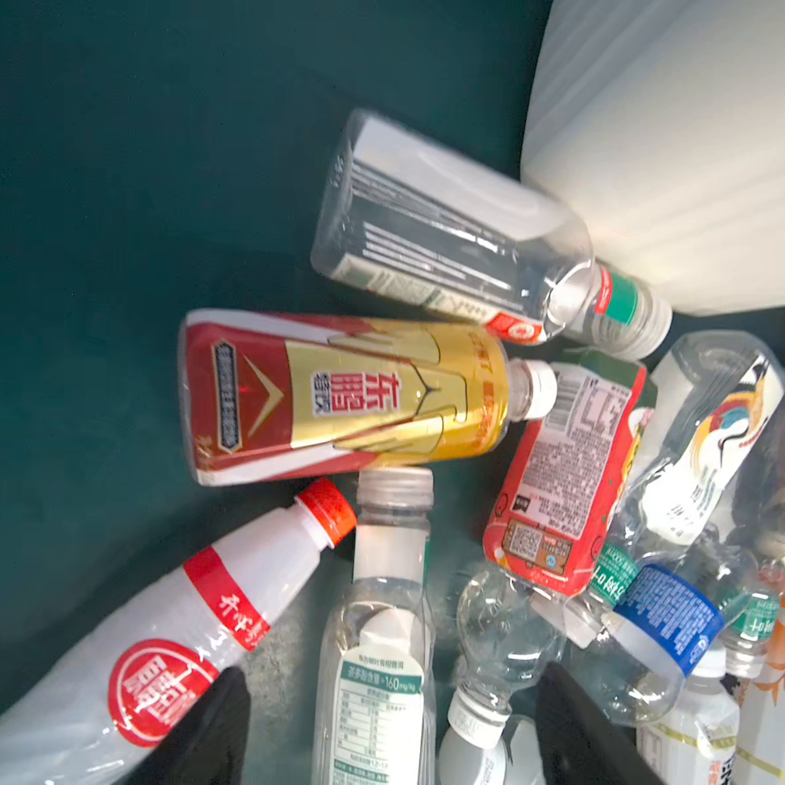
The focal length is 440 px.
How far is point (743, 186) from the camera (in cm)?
17.0
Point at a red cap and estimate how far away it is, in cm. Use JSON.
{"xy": [322, 497], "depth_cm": 20.8}
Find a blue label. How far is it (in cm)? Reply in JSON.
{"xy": [667, 609], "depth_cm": 26.4}
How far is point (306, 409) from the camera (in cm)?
17.1
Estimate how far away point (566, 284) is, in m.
0.227
